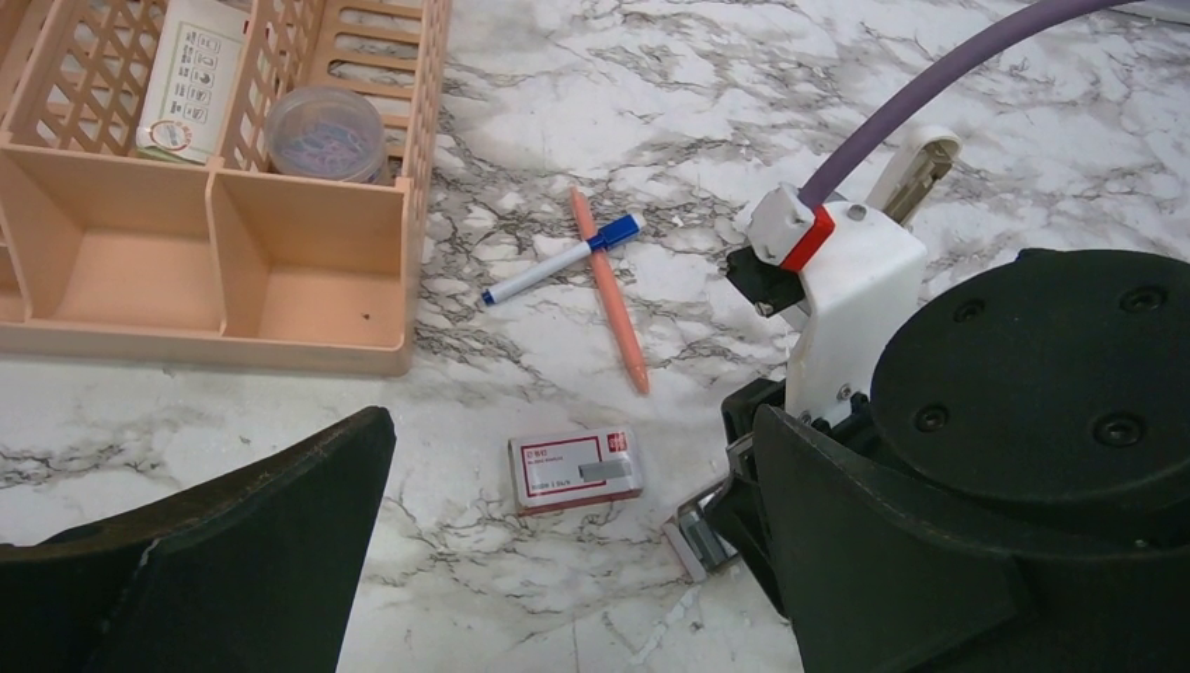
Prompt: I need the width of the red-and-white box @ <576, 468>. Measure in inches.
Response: ~1.5in

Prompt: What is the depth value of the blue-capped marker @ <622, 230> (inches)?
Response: ~14.6in

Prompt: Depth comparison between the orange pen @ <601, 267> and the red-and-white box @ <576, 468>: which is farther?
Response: The orange pen

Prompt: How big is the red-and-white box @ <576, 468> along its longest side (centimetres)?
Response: ~6.7cm

